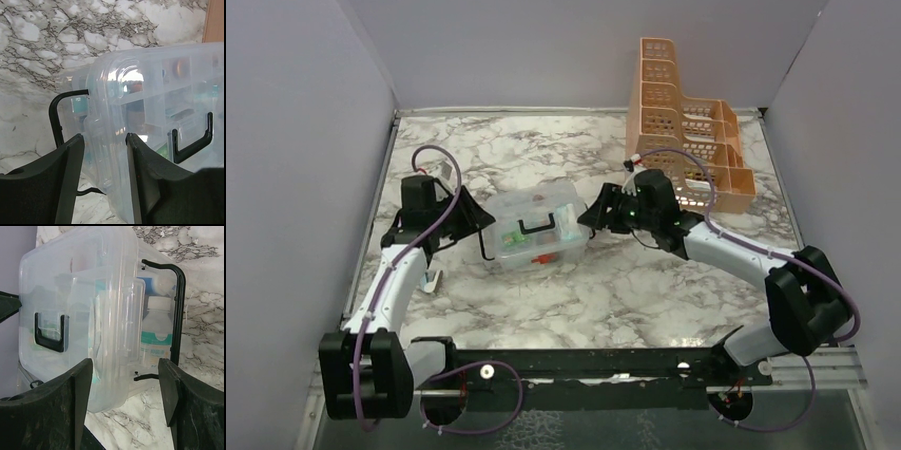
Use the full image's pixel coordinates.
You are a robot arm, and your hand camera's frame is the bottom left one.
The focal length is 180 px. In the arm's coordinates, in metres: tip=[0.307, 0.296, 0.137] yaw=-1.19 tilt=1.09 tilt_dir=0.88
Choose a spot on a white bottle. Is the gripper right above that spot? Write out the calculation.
White bottle: at (156, 335)
Going straight down, the gripper lands at: (125, 361)
Gap right in the image ≈ -0.021 m, ignoring height (the point only appears right of the landing spot because of the viewpoint)
Gap up in the image ≈ 0.022 m
Image right, in the arm's axes = (cos(yaw), sin(yaw)) = (cos(-1.19), sin(-1.19)) = (0.372, -0.928)
Image up, in the arm's axes = (-sin(yaw), cos(yaw)) = (0.928, 0.372)
Move = gap right × image right + gap up × image up = -0.021 × (0.372, -0.928) + 0.022 × (0.928, 0.372) = (0.013, 0.028) m
Target = tip + move = (0.307, 0.296) + (0.013, 0.028) = (0.320, 0.324) m
Distance to move = √(0.013² + 0.028²) = 0.031 m
Lined up (within 0.02 m)? 0.031 ≥ 0.02, so no
